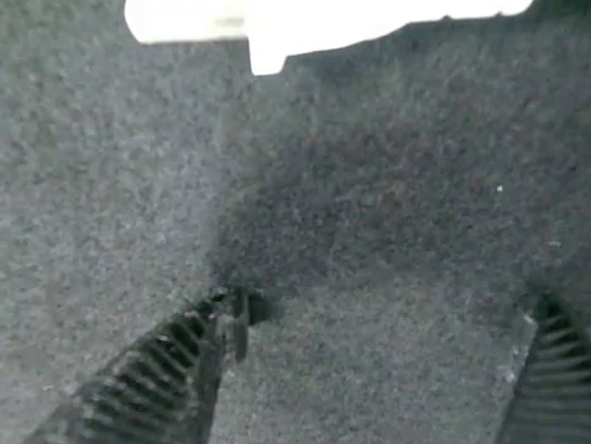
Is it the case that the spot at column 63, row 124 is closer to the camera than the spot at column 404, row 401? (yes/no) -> Yes
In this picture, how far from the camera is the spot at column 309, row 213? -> 101 millimeters
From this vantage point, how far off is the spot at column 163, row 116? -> 93 millimeters
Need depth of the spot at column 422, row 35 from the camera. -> 86 millimeters
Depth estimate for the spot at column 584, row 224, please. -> 101 millimeters
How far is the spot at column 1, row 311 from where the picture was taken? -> 115 millimeters
